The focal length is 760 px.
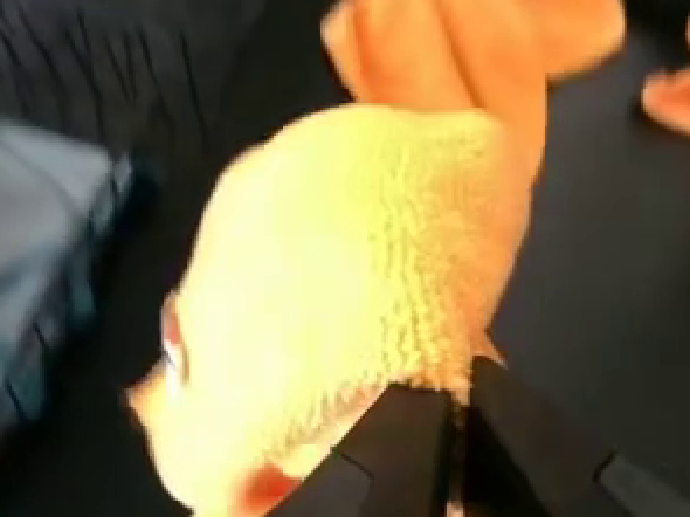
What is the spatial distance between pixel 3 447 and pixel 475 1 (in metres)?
0.423

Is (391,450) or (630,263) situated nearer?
(391,450)

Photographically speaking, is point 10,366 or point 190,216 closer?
point 10,366

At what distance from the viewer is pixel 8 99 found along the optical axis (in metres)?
0.524

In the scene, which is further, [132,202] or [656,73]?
[656,73]

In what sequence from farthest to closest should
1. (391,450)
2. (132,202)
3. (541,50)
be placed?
(541,50) → (132,202) → (391,450)

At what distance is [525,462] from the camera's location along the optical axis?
71mm

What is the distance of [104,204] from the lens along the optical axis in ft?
1.489

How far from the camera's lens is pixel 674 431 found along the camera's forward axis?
0.462m

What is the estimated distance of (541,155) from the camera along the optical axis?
546 millimetres

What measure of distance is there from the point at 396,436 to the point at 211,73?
1.665 ft

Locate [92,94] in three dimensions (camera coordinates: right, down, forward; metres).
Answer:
(-0.174, -0.113, 0.532)

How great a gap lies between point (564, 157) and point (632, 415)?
0.192 meters

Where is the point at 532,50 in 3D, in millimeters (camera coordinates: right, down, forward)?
(137, -153, 548)

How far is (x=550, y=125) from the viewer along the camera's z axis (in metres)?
0.561

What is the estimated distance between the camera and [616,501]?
6.3cm

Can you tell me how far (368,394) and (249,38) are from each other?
20.09 inches

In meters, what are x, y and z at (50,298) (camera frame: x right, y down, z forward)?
(-0.159, 0.022, 0.419)

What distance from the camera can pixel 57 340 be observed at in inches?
16.78

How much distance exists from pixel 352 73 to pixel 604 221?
20.8cm

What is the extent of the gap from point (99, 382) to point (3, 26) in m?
0.278

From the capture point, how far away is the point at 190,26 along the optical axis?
570mm

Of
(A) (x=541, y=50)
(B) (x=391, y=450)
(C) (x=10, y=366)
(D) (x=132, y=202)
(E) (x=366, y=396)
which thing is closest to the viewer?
(B) (x=391, y=450)
